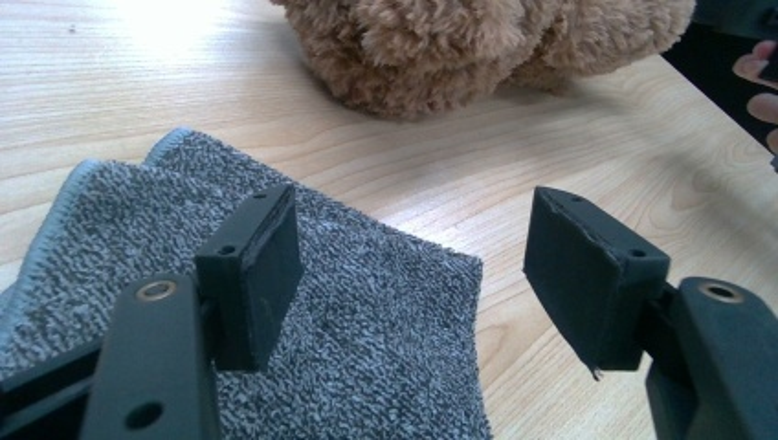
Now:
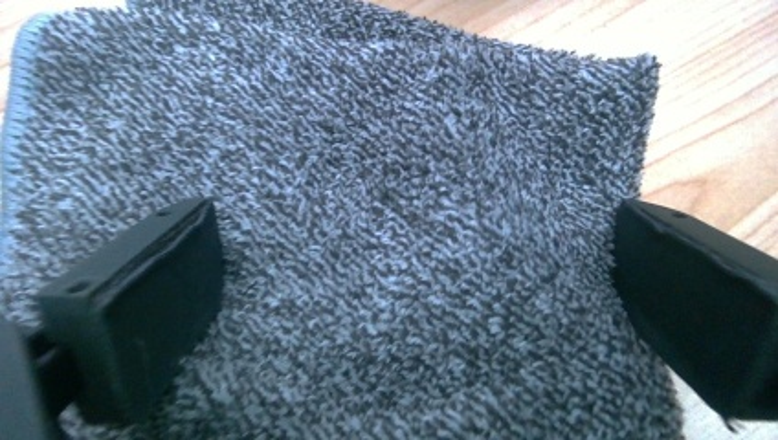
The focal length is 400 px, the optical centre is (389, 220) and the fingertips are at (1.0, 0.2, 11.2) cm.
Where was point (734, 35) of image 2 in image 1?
[506, 249]
